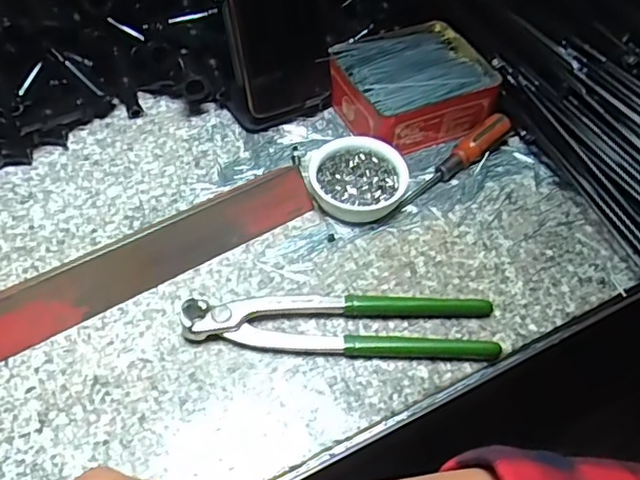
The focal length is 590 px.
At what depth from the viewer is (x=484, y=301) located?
393 millimetres

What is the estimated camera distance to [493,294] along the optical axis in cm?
40.8

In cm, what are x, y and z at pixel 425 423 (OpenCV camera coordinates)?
(14.4, 25.1, 80.2)

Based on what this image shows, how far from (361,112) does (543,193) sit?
0.527 feet

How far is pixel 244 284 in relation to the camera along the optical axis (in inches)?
15.85

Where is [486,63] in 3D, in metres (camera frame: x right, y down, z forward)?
(0.142, -0.150, 0.500)

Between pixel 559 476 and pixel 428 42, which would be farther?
pixel 428 42

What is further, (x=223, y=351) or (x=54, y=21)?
(x=54, y=21)

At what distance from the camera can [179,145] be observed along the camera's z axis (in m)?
0.484

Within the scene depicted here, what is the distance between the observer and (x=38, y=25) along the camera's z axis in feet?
1.507

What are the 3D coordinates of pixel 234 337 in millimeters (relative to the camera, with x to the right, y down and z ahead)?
(-54, 61, 371)

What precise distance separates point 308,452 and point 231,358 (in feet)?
0.248

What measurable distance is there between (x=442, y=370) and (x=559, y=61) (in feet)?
0.899

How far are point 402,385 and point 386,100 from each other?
23.4cm

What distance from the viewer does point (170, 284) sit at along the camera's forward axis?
0.400 meters

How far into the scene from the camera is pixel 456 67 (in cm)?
51.4

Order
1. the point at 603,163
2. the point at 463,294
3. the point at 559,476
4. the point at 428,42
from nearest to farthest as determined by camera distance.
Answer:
1. the point at 559,476
2. the point at 463,294
3. the point at 603,163
4. the point at 428,42

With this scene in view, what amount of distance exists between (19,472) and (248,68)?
1.034ft

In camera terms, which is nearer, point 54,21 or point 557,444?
point 54,21

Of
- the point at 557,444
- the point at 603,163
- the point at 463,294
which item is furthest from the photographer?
the point at 557,444

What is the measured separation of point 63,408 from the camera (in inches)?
13.43

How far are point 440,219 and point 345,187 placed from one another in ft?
0.250

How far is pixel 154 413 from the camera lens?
343 millimetres
